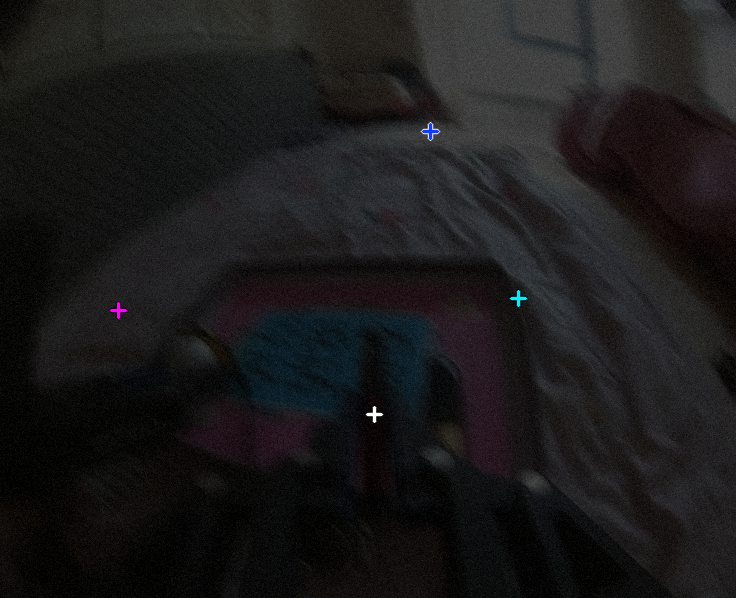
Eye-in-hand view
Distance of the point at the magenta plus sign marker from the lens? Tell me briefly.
The camera is 351 mm from the point at the magenta plus sign marker.
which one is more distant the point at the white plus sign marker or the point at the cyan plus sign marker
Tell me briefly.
It's the point at the cyan plus sign marker.
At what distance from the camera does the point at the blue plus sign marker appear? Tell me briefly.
The point at the blue plus sign marker sits about 1317 mm away.
